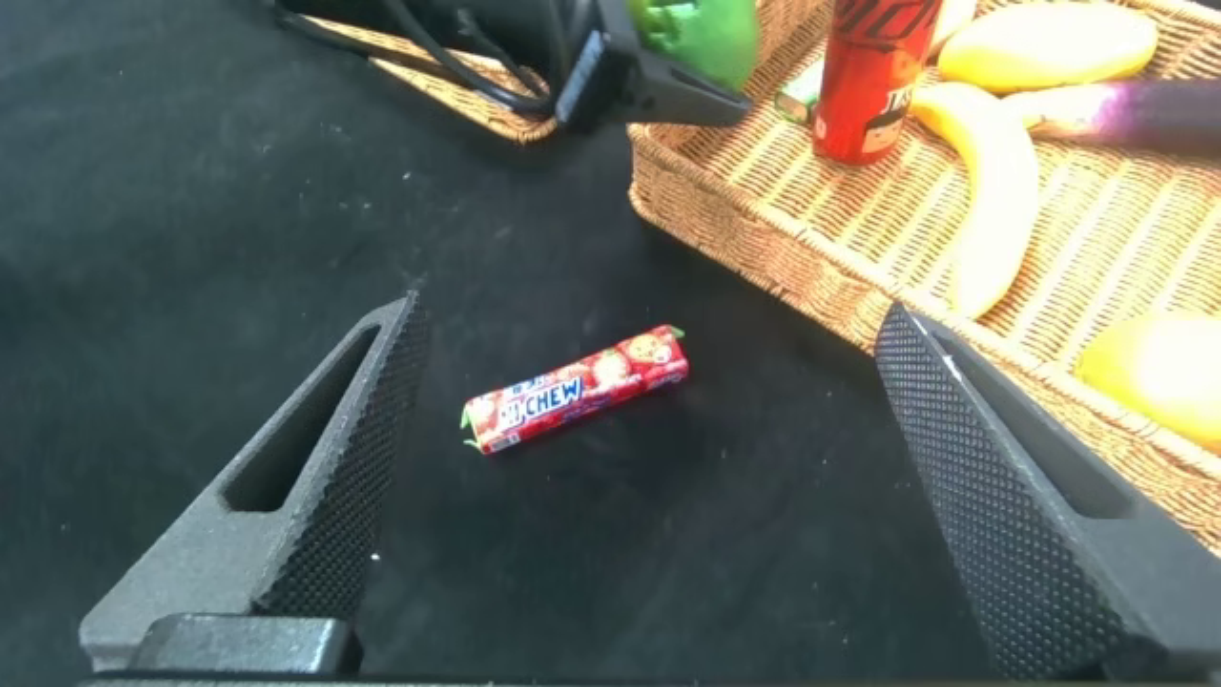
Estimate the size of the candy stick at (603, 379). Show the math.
Actual size ≈ 12.8 cm
Edges: (471, 430), (683, 349)
Apparent size = sqrt((683 - 471)^2 + (430 - 349)^2) = 227 px
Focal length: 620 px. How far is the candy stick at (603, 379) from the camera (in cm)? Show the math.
Distance = focal length * actual size / apparent size = 620 * 12.8 / 227 = 35.0 cm
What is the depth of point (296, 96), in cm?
51.3
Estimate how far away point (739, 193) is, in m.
0.344
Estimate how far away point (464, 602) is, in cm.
31.8
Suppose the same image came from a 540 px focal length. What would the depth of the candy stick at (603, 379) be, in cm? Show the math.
Distance = focal length * actual size / apparent size = 540 * 12.8 / 227 = 30.4 cm
